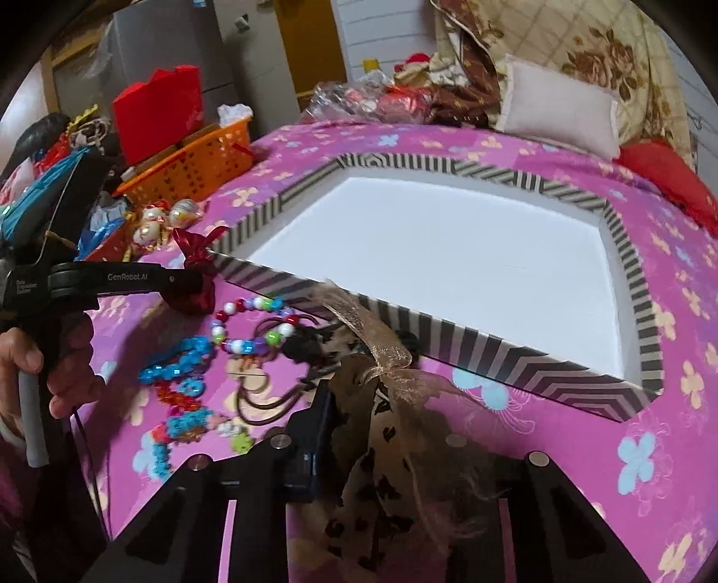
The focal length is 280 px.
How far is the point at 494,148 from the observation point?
1.273 feet

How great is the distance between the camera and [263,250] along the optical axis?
0.255m

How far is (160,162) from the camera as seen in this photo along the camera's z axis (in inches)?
12.69

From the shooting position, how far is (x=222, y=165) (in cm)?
45.5

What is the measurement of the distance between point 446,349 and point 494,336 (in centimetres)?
3.2

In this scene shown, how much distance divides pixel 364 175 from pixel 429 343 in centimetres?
27.6

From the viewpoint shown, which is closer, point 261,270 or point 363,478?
point 363,478

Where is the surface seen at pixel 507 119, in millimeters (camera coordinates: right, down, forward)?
(440, -599, 582)

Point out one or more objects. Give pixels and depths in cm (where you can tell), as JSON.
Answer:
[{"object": "red box", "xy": [157, 112]}, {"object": "multicoloured bead bracelet", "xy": [251, 325]}, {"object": "white pillow", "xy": [561, 107]}, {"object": "gauzy beige ribbon", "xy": [381, 394]}, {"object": "striped box", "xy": [493, 345], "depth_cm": 11.6}]

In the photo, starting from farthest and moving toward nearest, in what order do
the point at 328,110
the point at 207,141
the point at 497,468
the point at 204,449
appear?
the point at 328,110
the point at 207,141
the point at 204,449
the point at 497,468

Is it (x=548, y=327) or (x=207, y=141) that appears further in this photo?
(x=207, y=141)

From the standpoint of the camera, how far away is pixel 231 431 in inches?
5.23

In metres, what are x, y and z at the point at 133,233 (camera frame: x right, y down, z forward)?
(-0.373, -0.139, 0.323)

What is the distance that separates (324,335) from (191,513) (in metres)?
0.113

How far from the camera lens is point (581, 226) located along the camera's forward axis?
0.695ft

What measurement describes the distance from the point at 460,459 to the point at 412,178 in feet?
1.029

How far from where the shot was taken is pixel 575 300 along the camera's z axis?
15.7 cm

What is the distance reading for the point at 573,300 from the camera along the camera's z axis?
15.7 centimetres
